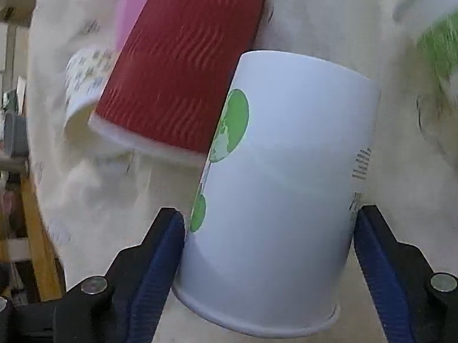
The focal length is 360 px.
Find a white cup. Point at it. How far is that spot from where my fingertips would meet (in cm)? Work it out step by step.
Where the fingertips would meet: at (271, 222), depth: about 12.9 cm
White cup: at (278, 199), depth: about 9.5 cm
Ahead = object depth - fingertip depth = 9.5 - 12.9 = -3.4 cm
Right of the fingertips: about 0.1 cm
Down from the fingertips: about -1.6 cm
Distance = sqrt(ahead^2 + right^2 + down^2) = sqrt((-3.4)^2 + 0.1^2 + (-1.6)^2) = 3.8 cm
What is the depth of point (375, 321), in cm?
16.6
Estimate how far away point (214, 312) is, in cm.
9.2
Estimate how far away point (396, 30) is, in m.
0.18
